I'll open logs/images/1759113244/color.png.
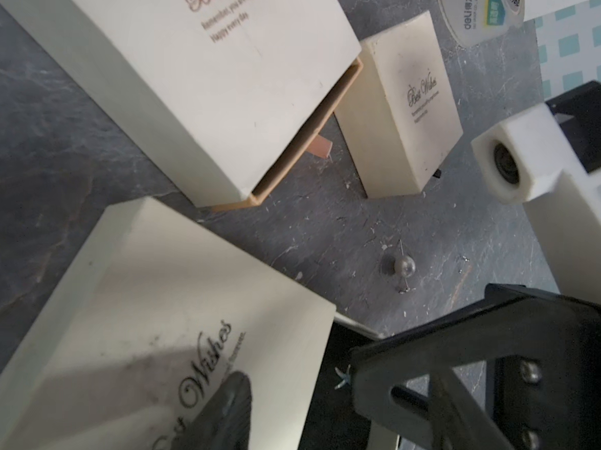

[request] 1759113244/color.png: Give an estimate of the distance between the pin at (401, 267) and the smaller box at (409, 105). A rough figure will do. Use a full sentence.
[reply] The vector from the pin at (401, 267) to the smaller box at (409, 105) has a length of 94 millimeters.
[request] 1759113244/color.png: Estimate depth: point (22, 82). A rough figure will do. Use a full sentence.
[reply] Relative to the camera, point (22, 82) sits at a depth of 104 millimeters.
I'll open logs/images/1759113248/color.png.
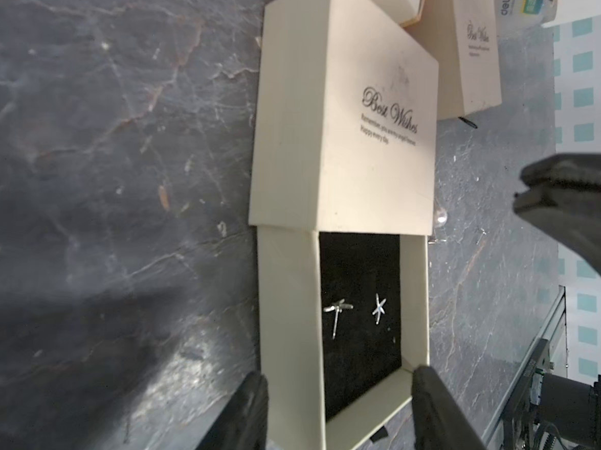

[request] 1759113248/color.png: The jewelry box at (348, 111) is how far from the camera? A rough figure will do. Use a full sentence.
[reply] Looking through the camera, the jewelry box at (348, 111) is about 112 millimeters away.
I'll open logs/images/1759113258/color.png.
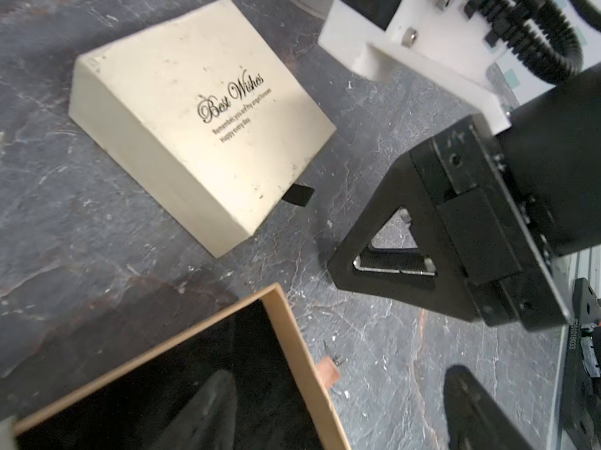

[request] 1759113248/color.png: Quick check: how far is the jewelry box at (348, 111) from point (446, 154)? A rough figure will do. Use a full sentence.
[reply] Going straight from the jewelry box at (348, 111) to point (446, 154) covers 163 millimeters.
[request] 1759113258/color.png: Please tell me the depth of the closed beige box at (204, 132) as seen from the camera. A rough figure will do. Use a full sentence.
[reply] From where the picture was taken, the closed beige box at (204, 132) is about 133 millimeters away.
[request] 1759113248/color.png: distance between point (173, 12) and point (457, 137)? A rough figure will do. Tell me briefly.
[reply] Point (173, 12) and point (457, 137) are 222 millimeters apart.
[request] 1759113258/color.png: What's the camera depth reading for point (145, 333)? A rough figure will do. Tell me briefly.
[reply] Point (145, 333) sits 138 millimeters from the camera.
